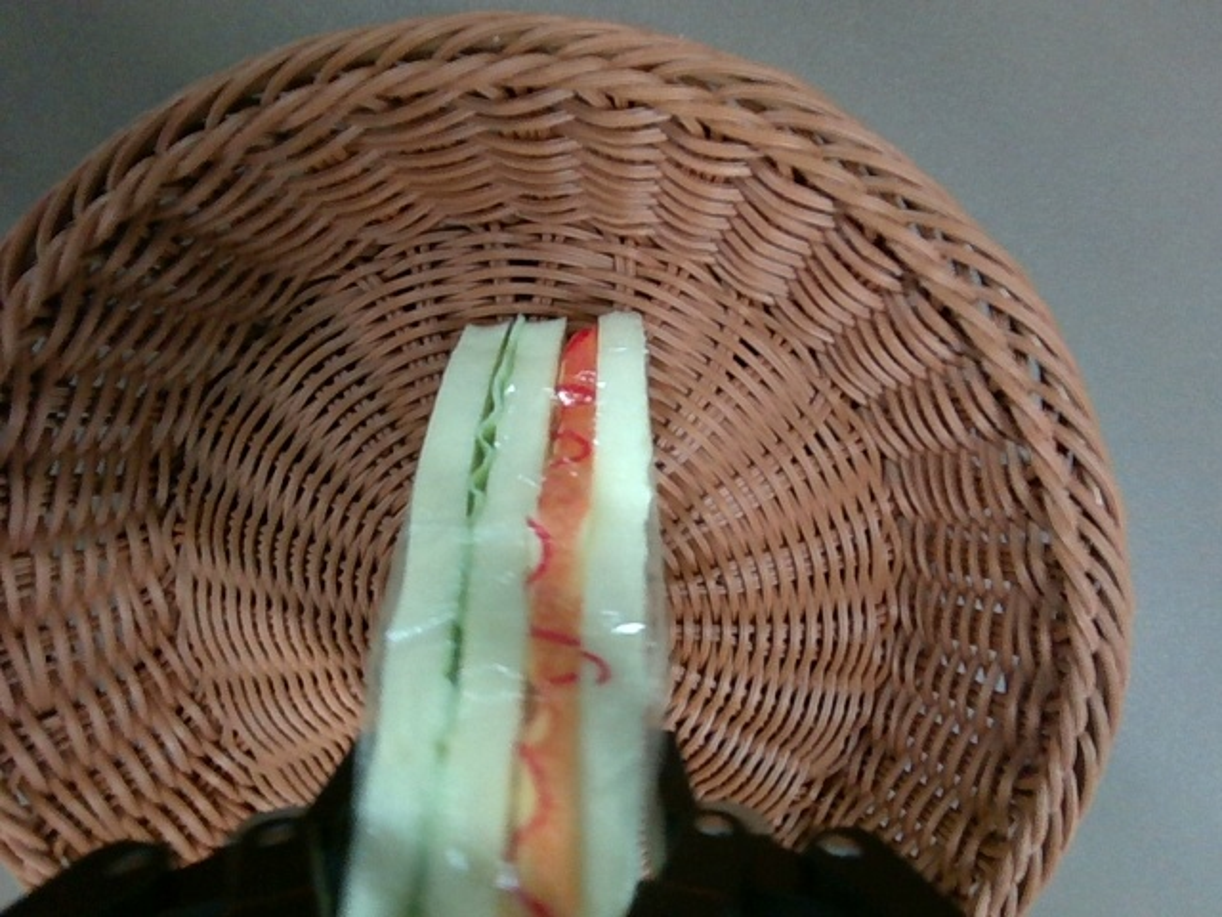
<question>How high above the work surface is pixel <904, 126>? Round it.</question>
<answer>About 0 cm</answer>
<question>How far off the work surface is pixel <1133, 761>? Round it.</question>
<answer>About 0 cm</answer>
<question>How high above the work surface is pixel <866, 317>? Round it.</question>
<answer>About 3 cm</answer>
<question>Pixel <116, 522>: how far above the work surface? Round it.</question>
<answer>About 3 cm</answer>
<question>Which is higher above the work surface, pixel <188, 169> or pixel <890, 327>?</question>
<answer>Pixel <188, 169></answer>
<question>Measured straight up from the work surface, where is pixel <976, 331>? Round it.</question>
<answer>About 5 cm</answer>
